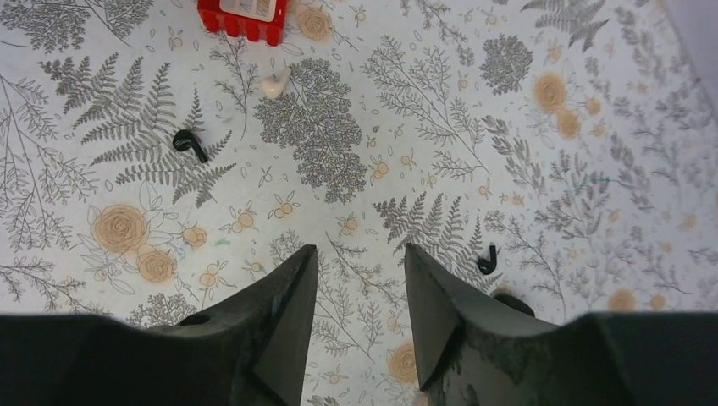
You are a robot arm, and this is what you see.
From this vantage point, how far off is the surface at x=615, y=168?
[1] 75.3 inches
[2] 16.2 inches
[3] 34.9 inches
[2] 16.2 inches
Can you tell me whether the surface at x=164, y=205 or the surface at x=539, y=205 is closer to the camera?
[1] the surface at x=164, y=205
[2] the surface at x=539, y=205
[1] the surface at x=164, y=205
how far the surface at x=146, y=104 from the surface at x=539, y=205
[1] 15.2 inches
[2] 7.5 inches
[1] 15.2 inches
